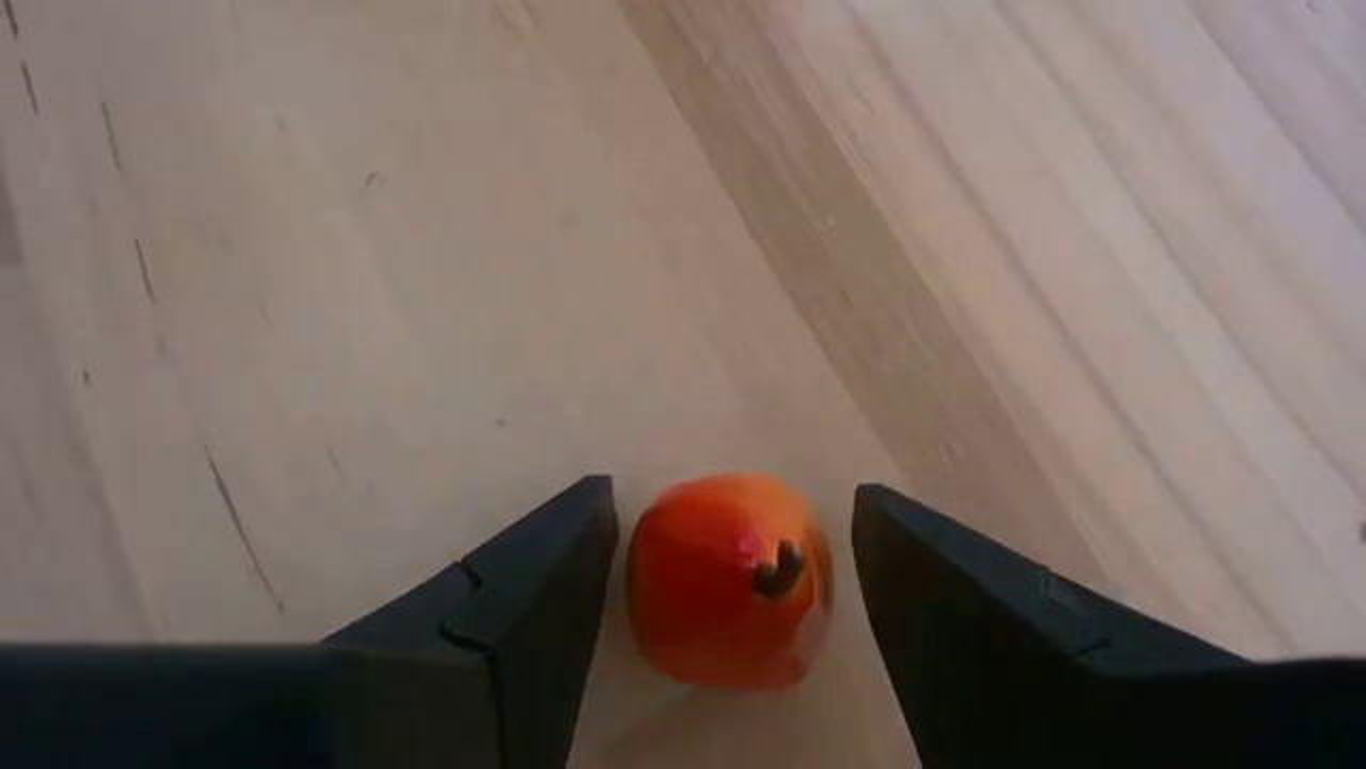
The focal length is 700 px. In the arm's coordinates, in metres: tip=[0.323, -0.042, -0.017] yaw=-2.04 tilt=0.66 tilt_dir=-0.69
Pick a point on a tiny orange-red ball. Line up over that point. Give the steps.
Tiny orange-red ball: at (726, 577)
Going straight down, the gripper lands at: (745, 506)
Error right in the picture: about -0.008 m
Error up in the picture: about -0.012 m
Picture right, in the arm's axes = (cos(yaw), sin(yaw)) = (cos(-2.04), sin(-2.04)) = (-0.452, -0.892)
Picture up, in the arm's axes = (-sin(yaw), cos(yaw)) = (0.892, -0.452)
Move = error right * picture right + error up * picture up = -0.008 * (-0.452, -0.892) + (-0.012) * (0.892, -0.452) = (-0.007, 0.013) m
Target = tip + move = (0.323, -0.042) + (-0.007, 0.013) = (0.316, -0.029) m
Distance to move = sqrt((-0.007)^2 + 0.013^2) = 0.015 m
Lined up to begin with (within 0.02 m)? 0.015 < 0.02, so yes
